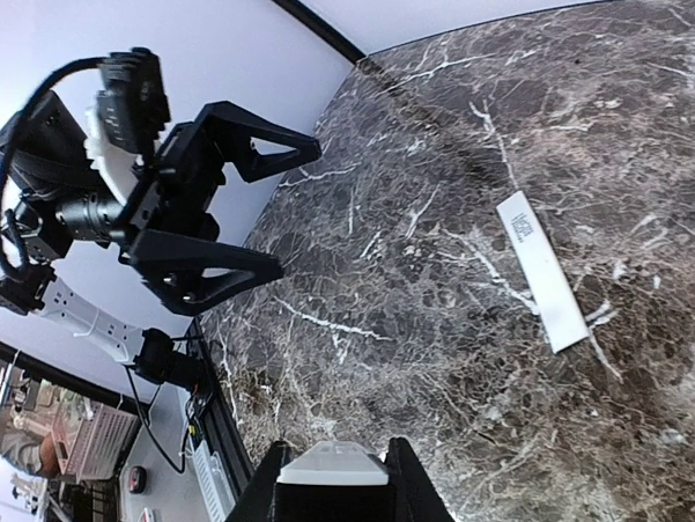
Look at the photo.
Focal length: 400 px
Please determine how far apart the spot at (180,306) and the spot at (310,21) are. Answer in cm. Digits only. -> 81.5
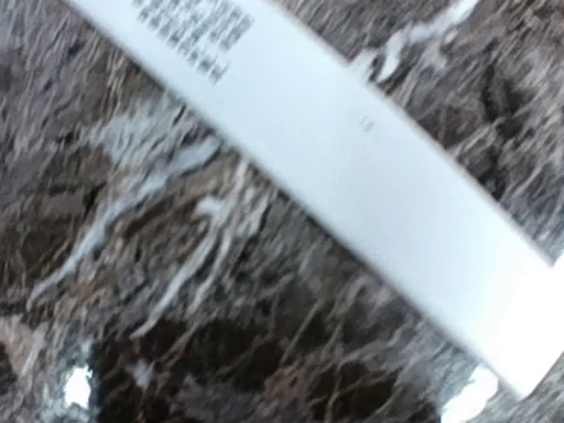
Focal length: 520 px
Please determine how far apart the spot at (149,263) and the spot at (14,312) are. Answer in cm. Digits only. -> 3.4
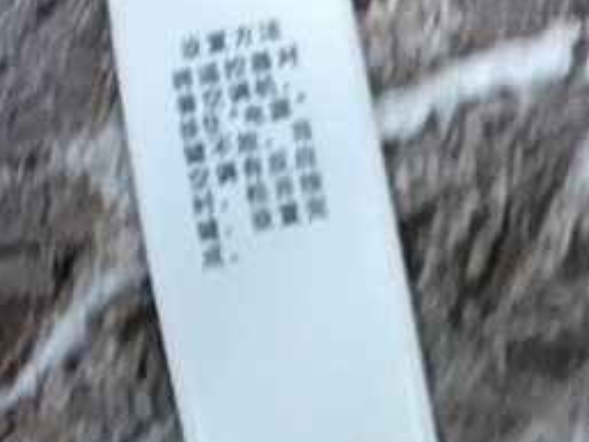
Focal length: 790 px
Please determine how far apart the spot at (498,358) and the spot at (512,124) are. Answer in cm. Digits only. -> 2.8
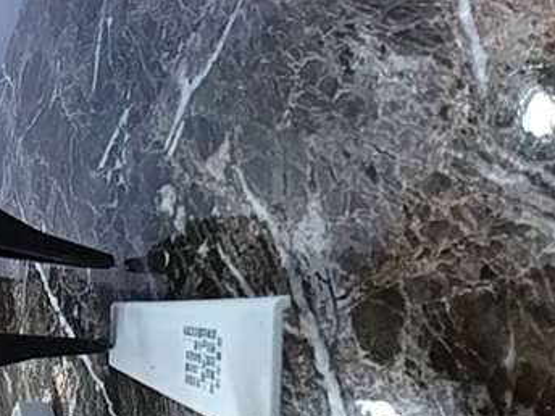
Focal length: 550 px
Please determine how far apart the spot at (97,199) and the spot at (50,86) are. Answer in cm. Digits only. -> 16.1
